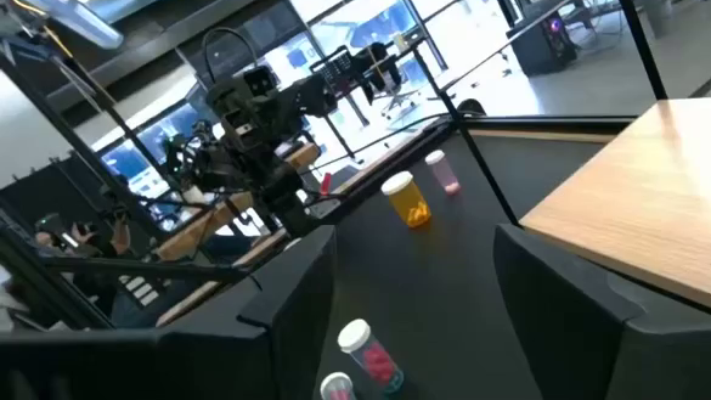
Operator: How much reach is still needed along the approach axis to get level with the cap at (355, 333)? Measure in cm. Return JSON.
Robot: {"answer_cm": 15.1}
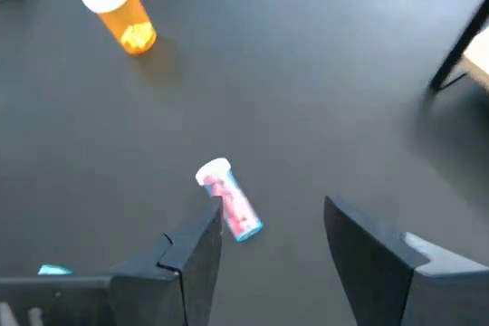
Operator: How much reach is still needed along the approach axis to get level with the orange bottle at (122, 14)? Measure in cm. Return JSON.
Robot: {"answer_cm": 21.9}
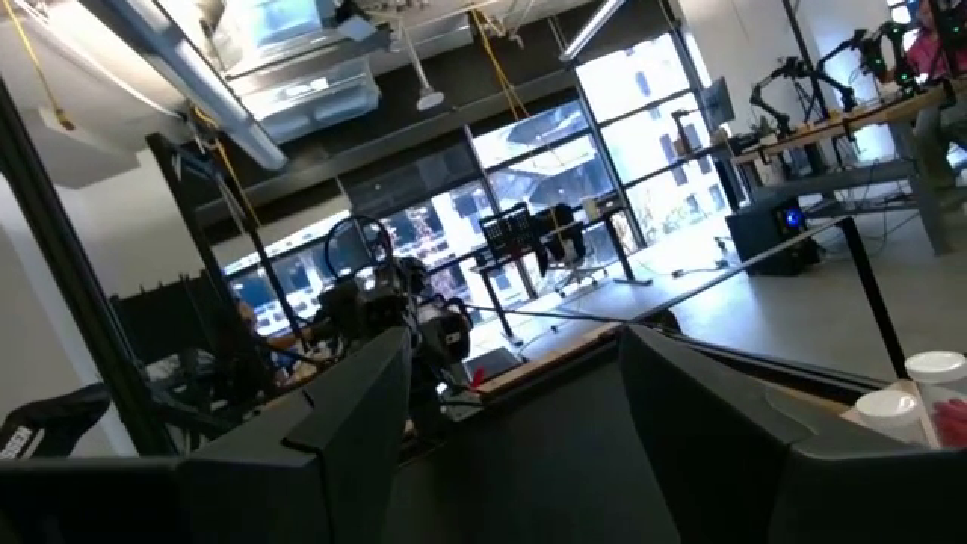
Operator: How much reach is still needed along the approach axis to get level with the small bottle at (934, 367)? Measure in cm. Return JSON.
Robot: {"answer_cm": 13.8}
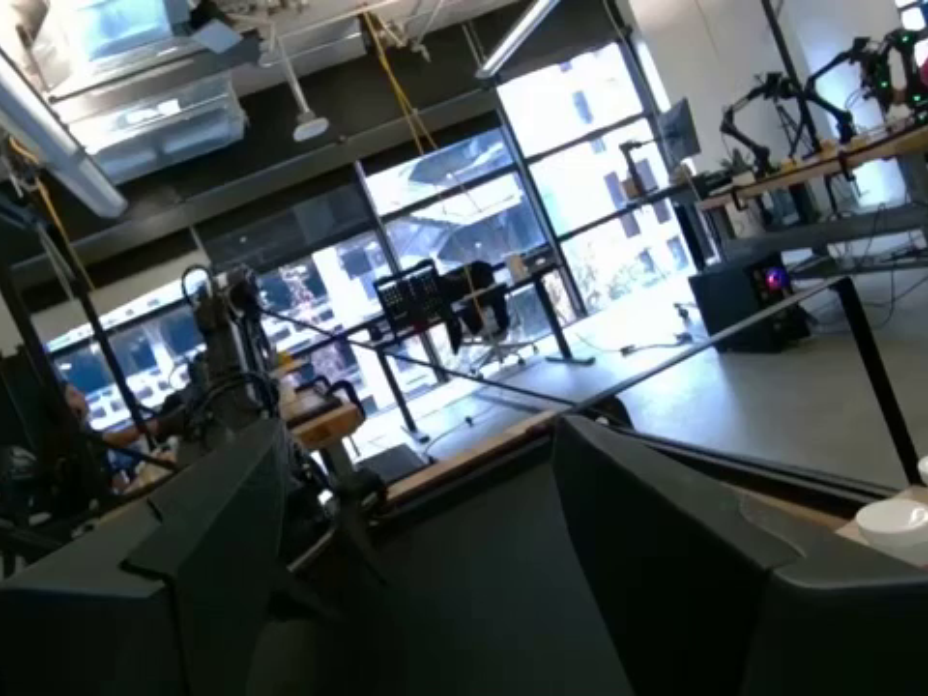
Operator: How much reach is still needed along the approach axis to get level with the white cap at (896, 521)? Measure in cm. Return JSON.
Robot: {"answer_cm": 11.4}
